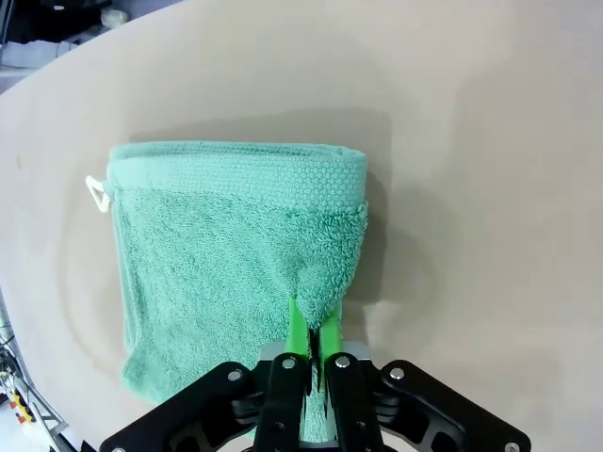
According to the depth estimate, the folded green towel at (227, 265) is 15.9 centimeters from the camera.
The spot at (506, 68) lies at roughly 11.3 centimeters from the camera.
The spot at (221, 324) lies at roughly 17.1 centimeters from the camera.
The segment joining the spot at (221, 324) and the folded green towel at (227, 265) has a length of 3.5 centimeters.
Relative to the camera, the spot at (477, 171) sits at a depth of 12.9 centimeters.
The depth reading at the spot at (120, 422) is 33.7 centimeters.
